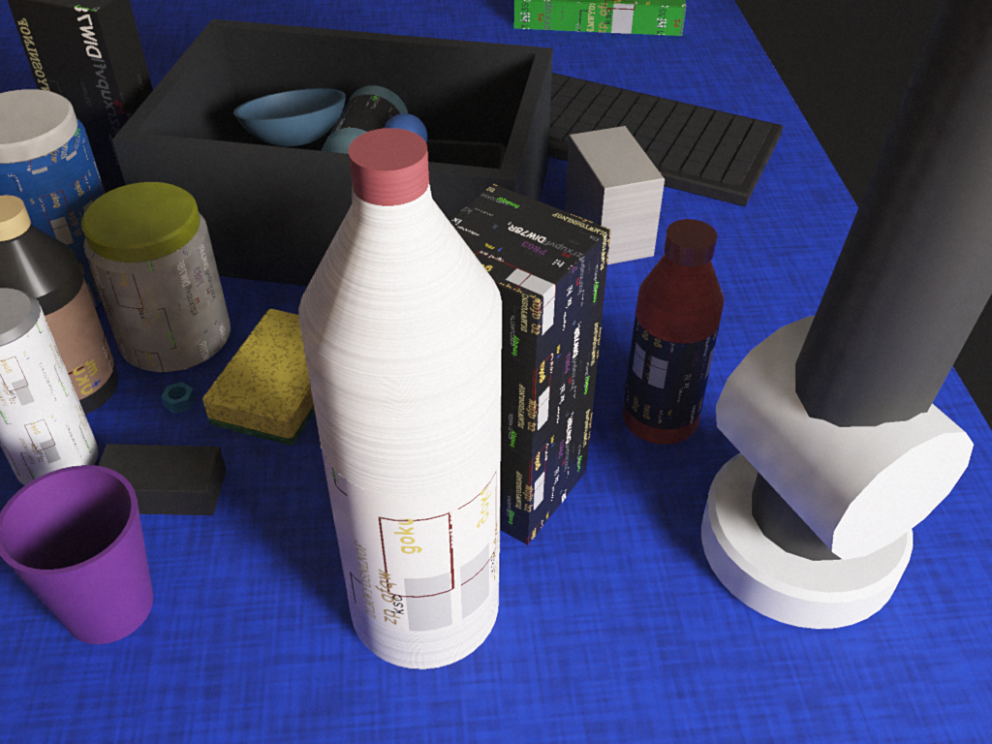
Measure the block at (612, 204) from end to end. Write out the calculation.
Real span ≈ 11.3 cm
Edge pixels: (609, 264), (618, 127)
Span in pixels = √((618 - 609)² + (264 - 127)²) = 137 px
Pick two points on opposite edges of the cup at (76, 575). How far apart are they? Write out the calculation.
Real span ≈ 10.0 cm
Edge pixels: (58, 469), (88, 642)
Span in pixels = √((88 - 58)² + (642 - 469)²) = 176 px
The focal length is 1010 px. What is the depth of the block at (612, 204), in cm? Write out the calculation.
Distance = focal length · real span / span in pixels = 1010 · 11.3 / 137 = 83.3 cm
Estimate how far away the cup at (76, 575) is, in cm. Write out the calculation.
Distance = focal length · real span / span in pixels = 1010 · 10.0 / 176 = 57.4 cm
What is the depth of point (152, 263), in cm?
67.2
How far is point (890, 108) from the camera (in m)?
2.45
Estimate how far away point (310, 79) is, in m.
0.90
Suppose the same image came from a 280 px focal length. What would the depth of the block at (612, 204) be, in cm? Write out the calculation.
Distance = focal length · real span / span in pixels = 280 · 11.3 / 137 = 23.1 cm
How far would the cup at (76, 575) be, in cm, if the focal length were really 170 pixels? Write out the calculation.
Distance = focal length · real span / span in pixels = 170 · 10.0 / 176 = 9.7 cm
